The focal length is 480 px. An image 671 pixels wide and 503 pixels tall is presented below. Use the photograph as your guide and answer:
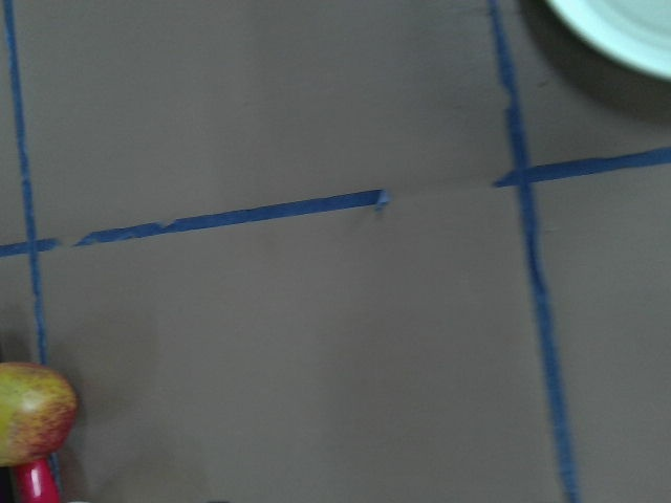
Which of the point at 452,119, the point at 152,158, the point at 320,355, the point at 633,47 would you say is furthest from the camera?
the point at 152,158

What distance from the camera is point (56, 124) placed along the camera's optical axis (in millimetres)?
416

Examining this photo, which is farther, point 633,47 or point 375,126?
point 375,126

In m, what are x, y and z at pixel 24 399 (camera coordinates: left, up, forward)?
(0.223, -0.107, 0.346)

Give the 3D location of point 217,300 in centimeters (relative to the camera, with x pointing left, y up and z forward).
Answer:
(9.2, -3.9, 37.5)

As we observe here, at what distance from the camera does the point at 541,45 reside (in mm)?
314

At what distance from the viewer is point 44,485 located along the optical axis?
39.5 cm

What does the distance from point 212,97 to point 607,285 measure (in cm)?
31.0

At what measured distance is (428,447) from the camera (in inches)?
13.06

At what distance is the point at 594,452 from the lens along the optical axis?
30.3 cm

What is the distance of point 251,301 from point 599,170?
25.5 centimetres

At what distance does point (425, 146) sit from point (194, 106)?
0.184 metres

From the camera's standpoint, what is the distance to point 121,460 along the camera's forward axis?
0.395 metres

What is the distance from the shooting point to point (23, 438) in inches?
13.48

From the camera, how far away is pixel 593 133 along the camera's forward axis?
305 millimetres

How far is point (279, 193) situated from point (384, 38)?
0.437 feet

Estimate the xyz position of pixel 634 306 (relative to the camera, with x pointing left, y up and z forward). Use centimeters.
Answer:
(-18.4, -3.5, 29.9)

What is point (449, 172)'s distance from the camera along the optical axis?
0.330 meters

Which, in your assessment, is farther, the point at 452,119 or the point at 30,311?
the point at 30,311

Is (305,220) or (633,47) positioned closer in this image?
(633,47)

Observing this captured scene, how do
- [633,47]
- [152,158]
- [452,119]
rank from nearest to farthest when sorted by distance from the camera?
[633,47]
[452,119]
[152,158]

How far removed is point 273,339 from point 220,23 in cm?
24.7

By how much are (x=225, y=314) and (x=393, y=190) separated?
6.24 inches
